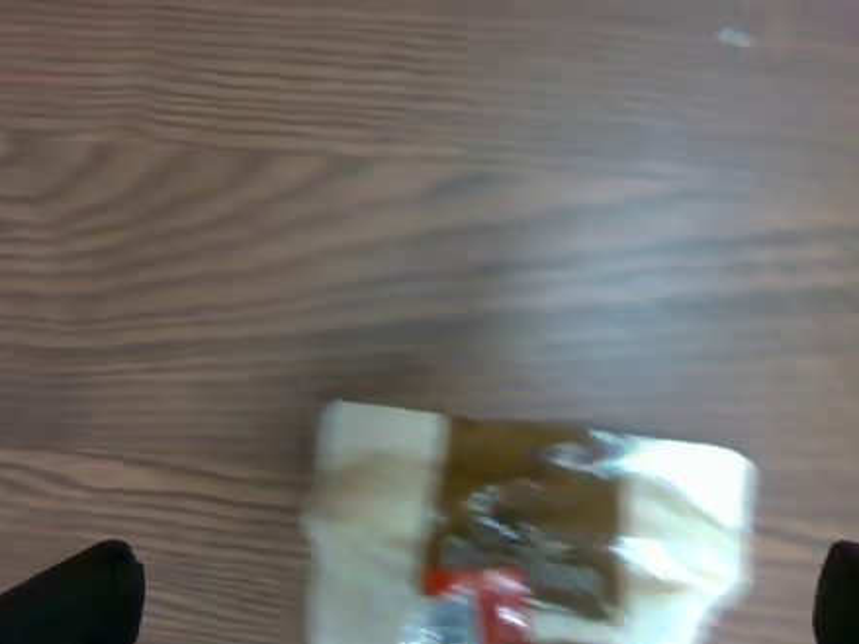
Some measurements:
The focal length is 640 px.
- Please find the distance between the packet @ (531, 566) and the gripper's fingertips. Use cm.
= 12.9
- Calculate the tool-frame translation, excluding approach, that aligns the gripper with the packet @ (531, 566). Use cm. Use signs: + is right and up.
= (2.1, -8.8)
